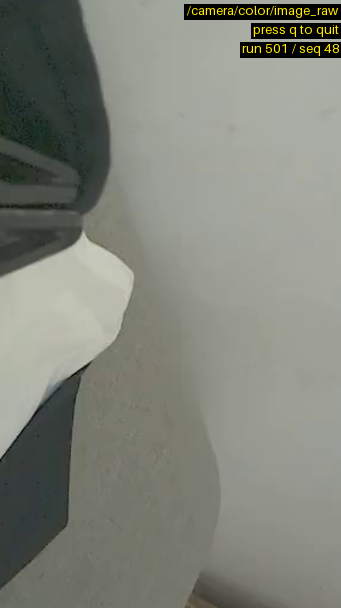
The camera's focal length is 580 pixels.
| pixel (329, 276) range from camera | 56.5 cm |
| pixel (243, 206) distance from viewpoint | 56.6 cm |
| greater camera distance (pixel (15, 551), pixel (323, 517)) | pixel (323, 517) |
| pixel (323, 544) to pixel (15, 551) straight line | 60.8 cm |
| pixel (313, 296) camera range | 59.3 cm |
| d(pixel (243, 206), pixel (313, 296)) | 11.5 cm |
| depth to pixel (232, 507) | 94.8 cm |
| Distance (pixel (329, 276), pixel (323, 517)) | 41.1 cm |
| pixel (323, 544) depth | 87.3 cm |
